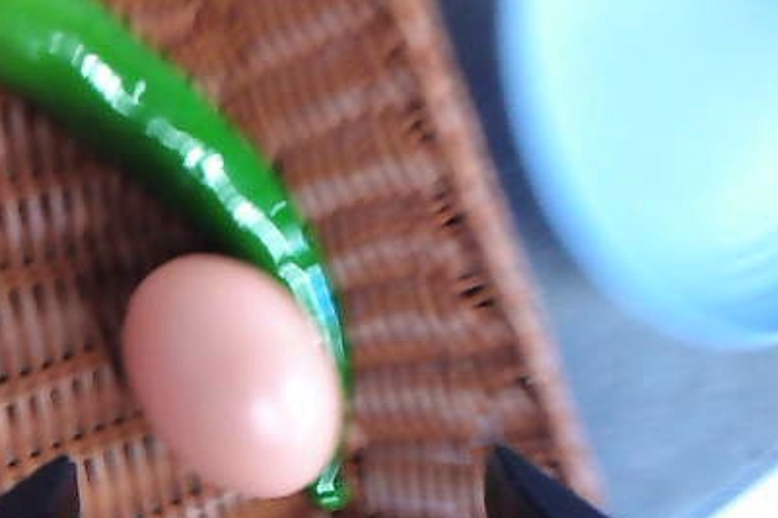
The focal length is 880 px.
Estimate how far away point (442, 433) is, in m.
0.235
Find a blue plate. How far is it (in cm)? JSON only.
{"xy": [695, 4], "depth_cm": 32.8}
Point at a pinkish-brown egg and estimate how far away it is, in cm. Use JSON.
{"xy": [228, 365], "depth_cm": 19.1}
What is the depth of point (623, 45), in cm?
32.2
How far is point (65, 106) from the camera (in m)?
0.201
